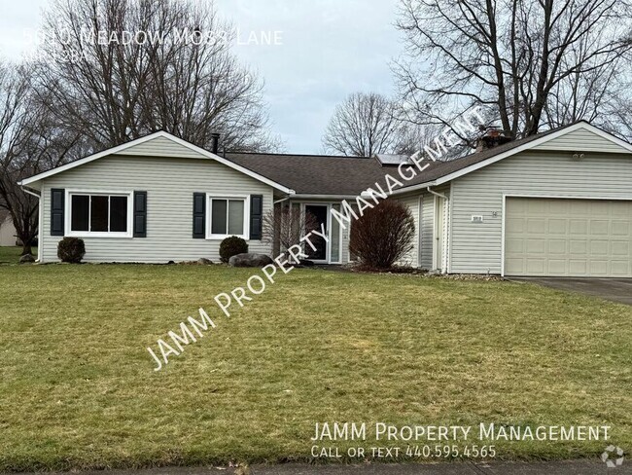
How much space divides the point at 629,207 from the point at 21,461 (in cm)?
1516

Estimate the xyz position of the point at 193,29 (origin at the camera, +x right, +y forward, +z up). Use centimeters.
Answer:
(-599, 2767, 1011)

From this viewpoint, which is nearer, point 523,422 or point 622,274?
point 523,422

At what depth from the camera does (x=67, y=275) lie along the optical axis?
1246 centimetres

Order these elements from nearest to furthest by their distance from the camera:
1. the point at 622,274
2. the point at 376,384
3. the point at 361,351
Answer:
the point at 376,384 → the point at 361,351 → the point at 622,274

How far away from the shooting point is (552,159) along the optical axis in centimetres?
1461

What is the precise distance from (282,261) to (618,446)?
12.6m

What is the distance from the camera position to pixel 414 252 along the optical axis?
17062 mm

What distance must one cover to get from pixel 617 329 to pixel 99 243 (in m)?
13.4

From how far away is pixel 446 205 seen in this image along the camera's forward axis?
14781 mm

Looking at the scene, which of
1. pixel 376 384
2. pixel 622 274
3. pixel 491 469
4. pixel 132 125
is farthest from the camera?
pixel 132 125

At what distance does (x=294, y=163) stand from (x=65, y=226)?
9.24m

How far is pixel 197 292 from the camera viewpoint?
10.2 meters

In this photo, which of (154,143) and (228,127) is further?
(228,127)

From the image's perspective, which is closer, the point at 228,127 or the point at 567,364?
the point at 567,364

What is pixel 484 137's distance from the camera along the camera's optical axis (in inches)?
747

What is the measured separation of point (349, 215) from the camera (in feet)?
61.5

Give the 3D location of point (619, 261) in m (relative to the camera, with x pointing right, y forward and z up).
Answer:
(7.84, 14.66, -0.61)

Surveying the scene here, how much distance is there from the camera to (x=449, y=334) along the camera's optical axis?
282 inches

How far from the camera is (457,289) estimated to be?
36.4 ft

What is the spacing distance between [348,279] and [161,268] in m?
5.25

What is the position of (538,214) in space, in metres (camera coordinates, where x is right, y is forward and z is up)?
(5.73, 14.65, 0.59)

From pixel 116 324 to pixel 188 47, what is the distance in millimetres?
22808
